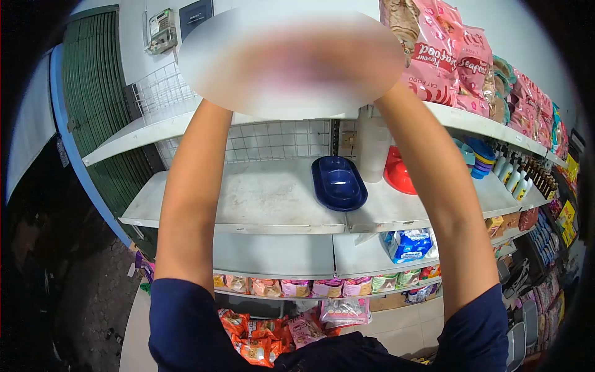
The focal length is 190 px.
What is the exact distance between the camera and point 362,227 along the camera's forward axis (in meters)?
0.463

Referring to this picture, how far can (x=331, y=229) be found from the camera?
450 millimetres

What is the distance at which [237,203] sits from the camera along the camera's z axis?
547 millimetres

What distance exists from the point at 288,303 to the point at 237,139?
3.765 ft

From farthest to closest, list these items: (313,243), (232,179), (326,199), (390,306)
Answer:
(390,306)
(313,243)
(232,179)
(326,199)

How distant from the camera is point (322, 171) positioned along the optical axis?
1.915ft

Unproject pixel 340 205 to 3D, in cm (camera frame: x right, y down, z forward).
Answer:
(10.7, 2.4, 50.4)

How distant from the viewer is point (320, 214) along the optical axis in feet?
1.588

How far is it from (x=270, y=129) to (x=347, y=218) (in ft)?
1.490

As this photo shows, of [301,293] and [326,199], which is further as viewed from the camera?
[301,293]

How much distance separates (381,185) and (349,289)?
1.789ft

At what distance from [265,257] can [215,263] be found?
0.248m

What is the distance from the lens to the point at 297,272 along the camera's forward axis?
0.675m

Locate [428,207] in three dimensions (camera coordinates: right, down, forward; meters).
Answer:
(0.159, 0.014, 0.197)

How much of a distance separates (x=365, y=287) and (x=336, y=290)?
143 millimetres

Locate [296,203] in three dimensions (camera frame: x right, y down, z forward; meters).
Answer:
(-0.010, 0.022, 0.526)

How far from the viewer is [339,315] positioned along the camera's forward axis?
1.056 metres

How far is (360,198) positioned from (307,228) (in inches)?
6.89

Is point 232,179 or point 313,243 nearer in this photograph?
point 232,179

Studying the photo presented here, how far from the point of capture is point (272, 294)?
0.835 metres

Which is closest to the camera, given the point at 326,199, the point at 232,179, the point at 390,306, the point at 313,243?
the point at 326,199

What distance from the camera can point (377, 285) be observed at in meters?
0.815
